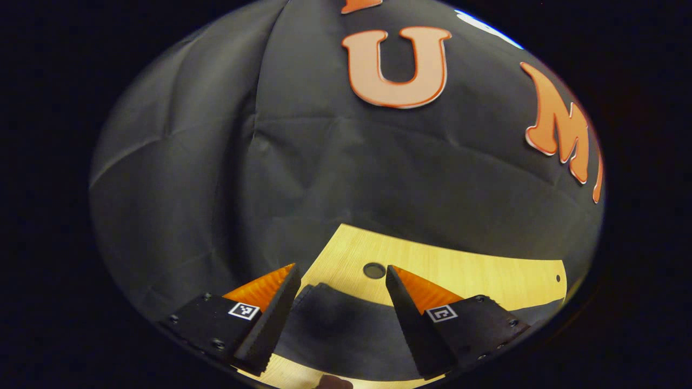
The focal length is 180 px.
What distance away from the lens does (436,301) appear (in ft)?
0.247

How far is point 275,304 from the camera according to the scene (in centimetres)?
7.7

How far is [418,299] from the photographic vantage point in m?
0.081
